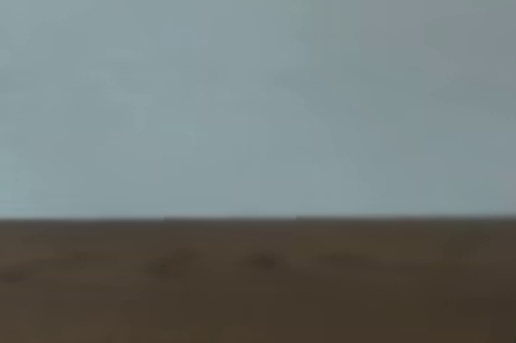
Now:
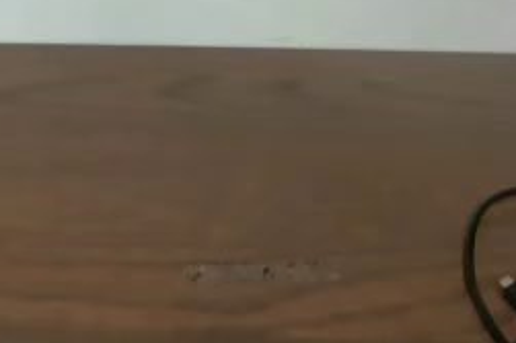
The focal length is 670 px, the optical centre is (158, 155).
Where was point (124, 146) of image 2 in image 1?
[115, 329]
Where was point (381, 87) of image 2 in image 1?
[350, 258]
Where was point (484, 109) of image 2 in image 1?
[444, 279]
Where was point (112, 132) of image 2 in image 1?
[103, 314]
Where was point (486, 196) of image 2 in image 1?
out of view
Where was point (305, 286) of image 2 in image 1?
out of view
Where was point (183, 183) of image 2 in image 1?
out of view
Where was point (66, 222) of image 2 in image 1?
out of view
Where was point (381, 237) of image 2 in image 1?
out of view
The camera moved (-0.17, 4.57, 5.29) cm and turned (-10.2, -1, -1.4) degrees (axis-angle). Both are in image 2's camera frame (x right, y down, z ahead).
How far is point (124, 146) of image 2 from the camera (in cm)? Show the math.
Match in image 1: (115, 329)
Lens distortion: small
Without the rotation = (115, 329) rotated by (10.2, 1, 1.4) degrees = (125, 205)
Shift in y = 205 - 146 = 59 px
Pixels from centre = 205 - 155 = 50 px
Depth = (focal length · move down - pixels from centre · move ahead) / shift = (670 · 4.57 - 50 · 5.29) / 59 = (3061.9 - 264.5) / 59 = 2797.4 / 59 = 47.4 cm
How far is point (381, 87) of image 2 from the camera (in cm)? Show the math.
Match in image 1: (350, 258)
Lens distortion: small
Without the rotation = (350, 258) rotated by (10.2, 1, 1.4) degrees = (359, 143)
Shift in y = 143 - 87 = 56 px
Pixels from centre = 143 - 155 = -12 px
Depth = (focal length · move down - pixels from centre · move ahead) / shift = (670 · 4.57 - (-12) · 5.29) / 56 = (3061.9 - (-63.48)) / 56 = 3125.38 / 56 = 55.8 cm
